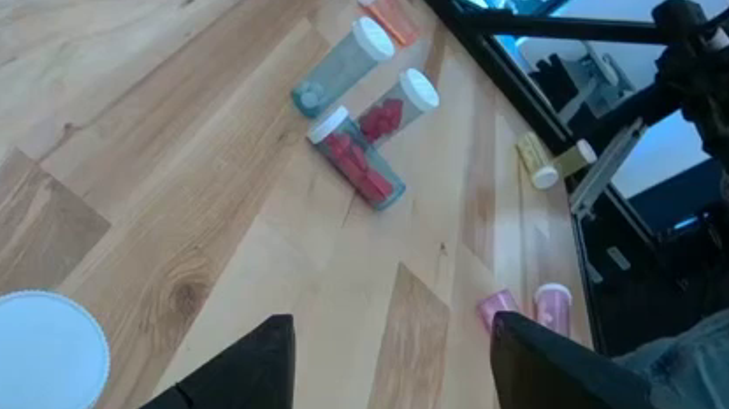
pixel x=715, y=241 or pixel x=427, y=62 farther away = pixel x=715, y=241
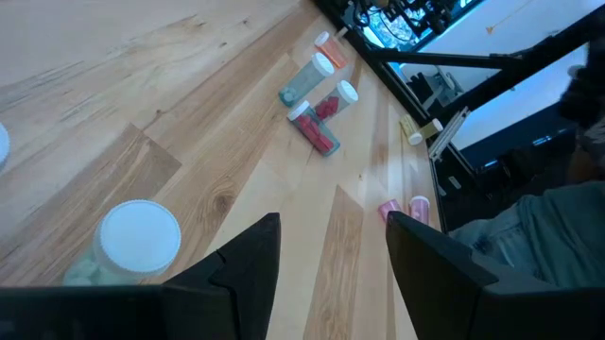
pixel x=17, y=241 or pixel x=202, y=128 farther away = pixel x=202, y=128
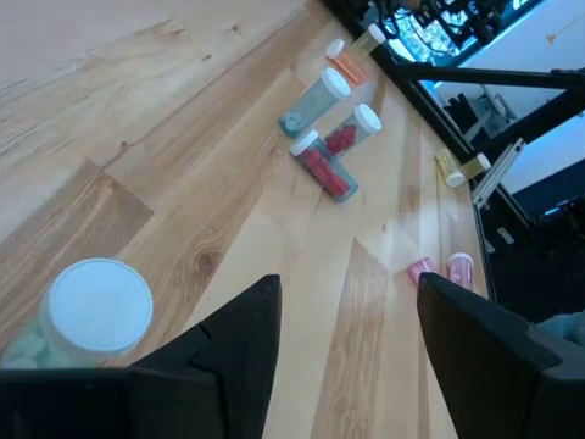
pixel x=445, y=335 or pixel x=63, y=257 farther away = pixel x=63, y=257
